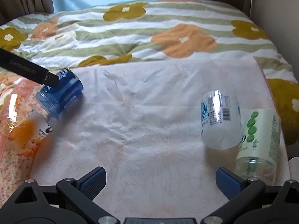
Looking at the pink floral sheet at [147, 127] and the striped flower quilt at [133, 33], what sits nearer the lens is the pink floral sheet.
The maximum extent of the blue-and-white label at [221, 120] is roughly 9 centimeters.
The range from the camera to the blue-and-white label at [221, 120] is 23 centimeters.
